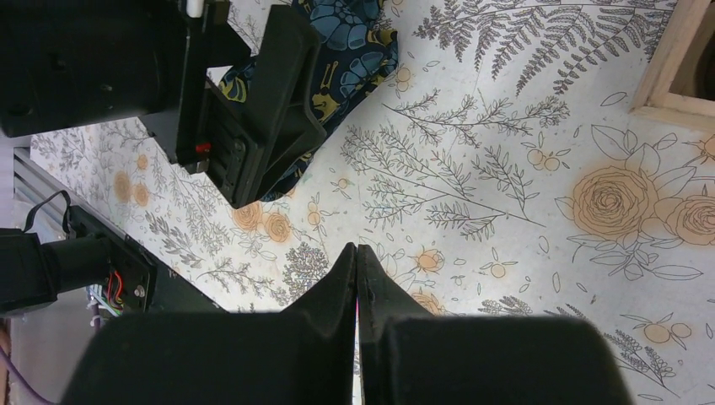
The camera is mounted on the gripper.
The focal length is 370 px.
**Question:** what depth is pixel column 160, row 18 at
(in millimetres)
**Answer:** 139 mm

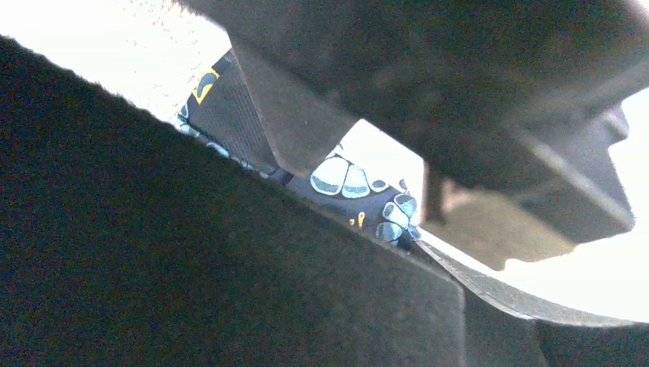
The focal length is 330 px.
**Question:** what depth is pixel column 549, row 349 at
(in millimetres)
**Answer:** 59 mm

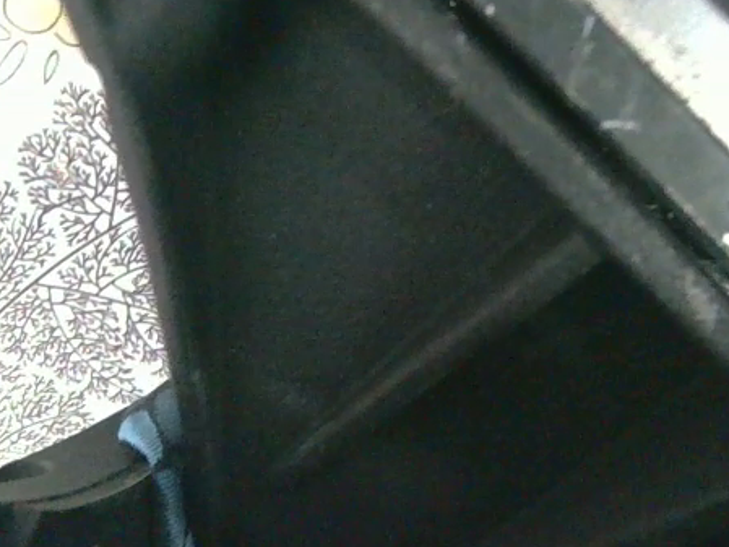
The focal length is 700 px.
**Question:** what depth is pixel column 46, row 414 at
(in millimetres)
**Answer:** 159 mm

